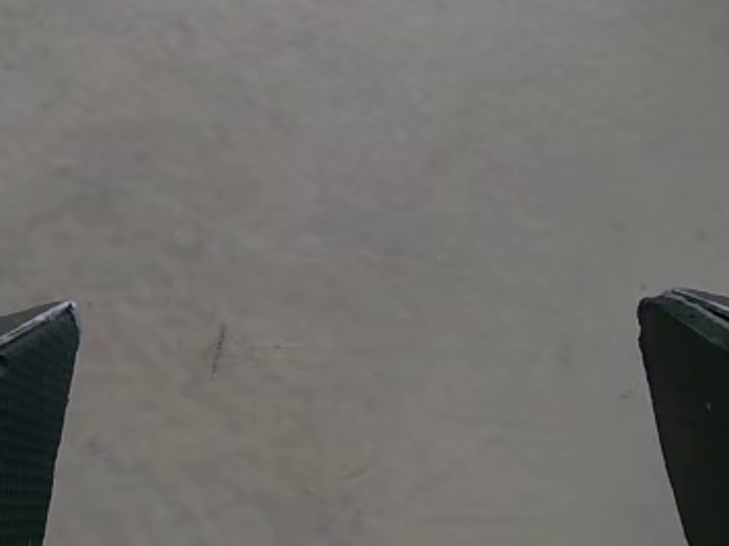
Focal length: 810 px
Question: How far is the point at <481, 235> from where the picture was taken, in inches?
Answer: 7.1 inches.

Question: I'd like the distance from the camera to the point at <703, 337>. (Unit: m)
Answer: 0.089 metres.

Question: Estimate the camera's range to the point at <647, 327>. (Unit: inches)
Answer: 4.1 inches.

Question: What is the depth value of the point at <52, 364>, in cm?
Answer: 9.1 centimetres.

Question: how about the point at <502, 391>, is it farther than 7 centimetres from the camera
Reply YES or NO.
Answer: YES.

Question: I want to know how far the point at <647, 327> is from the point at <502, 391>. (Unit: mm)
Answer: 64 millimetres.

